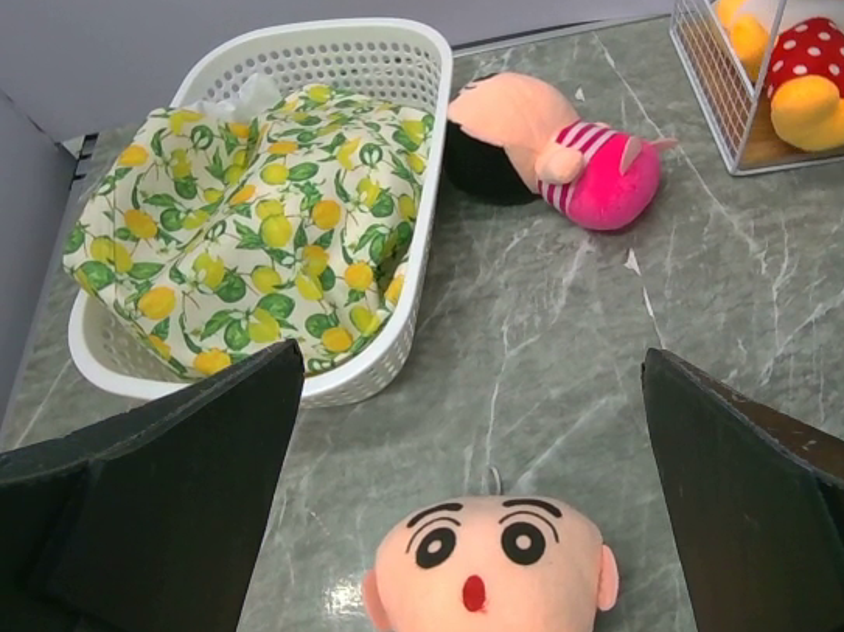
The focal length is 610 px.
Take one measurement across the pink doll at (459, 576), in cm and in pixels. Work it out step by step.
True span ≈ 12.9 cm
Endpoints: (367, 576), (617, 576)
Apparent span = 617 - 367 = 250 px
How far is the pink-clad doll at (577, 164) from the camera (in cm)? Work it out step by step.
True span ≈ 16.4 cm
Endpoints: (448, 115), (654, 193)
Apparent span = √((654 - 448)² + (193 - 115)²) = 220 px
Depth = focal length · true span / apparent span = 610 · 16.4 / 220 = 45.5 cm
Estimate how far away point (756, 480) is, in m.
0.085
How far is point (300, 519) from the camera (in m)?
0.403
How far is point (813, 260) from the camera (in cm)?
45.5
